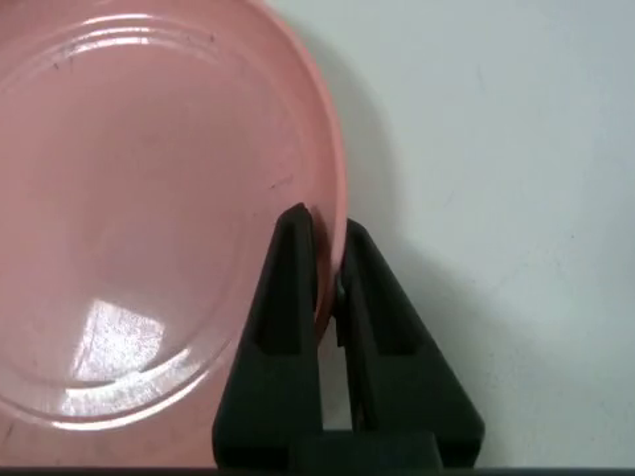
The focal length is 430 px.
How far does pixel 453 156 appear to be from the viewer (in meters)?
0.148

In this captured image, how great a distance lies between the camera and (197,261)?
0.480ft

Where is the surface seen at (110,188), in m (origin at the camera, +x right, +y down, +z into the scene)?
(-0.079, -0.019, 0.158)

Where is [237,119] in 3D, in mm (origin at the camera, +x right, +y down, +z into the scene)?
(-28, -42, 150)

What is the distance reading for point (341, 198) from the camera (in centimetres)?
11.8

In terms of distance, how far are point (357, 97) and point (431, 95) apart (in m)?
0.026

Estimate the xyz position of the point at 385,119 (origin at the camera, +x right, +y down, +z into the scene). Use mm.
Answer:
(23, -41, 152)

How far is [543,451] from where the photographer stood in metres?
0.121

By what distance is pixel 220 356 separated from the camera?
0.445 feet

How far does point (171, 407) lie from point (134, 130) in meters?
0.101

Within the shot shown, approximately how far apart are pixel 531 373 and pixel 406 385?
0.074 meters

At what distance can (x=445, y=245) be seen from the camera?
140 mm

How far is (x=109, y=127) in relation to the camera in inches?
6.36

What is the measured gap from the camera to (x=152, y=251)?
5.94 inches

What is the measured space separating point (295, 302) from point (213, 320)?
0.197 feet

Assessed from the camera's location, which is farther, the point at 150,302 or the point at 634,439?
the point at 150,302

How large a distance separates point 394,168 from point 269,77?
53 mm

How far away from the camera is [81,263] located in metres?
0.154

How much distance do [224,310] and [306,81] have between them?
7.7cm

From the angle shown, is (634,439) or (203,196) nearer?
(634,439)
